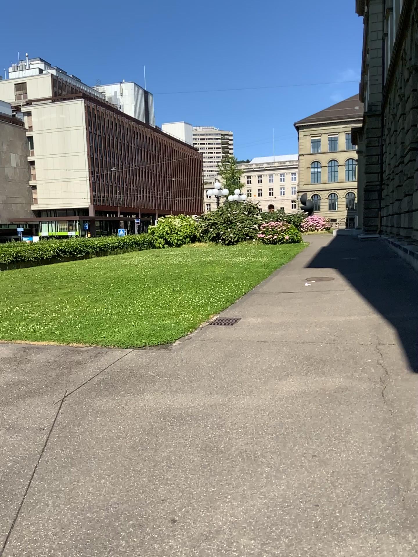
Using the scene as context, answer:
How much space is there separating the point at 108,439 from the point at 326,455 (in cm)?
145

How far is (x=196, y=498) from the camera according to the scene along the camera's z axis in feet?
8.00

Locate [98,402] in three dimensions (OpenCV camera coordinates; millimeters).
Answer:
(-922, 1090, 3873)

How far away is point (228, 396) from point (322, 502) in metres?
1.62

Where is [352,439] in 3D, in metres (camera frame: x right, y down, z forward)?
(0.94, 1.09, 3.02)

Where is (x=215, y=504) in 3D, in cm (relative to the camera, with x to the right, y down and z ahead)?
(4, 119, 237)

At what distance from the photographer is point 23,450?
3.10m

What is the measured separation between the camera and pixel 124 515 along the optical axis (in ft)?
7.62

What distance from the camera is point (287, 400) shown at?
12.4ft

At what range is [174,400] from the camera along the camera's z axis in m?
3.88

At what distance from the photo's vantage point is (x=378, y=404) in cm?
353

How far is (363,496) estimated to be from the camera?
7.86 ft

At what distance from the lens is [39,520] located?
2332mm

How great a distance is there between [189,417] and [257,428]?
53 cm

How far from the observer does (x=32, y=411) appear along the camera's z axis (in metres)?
3.63
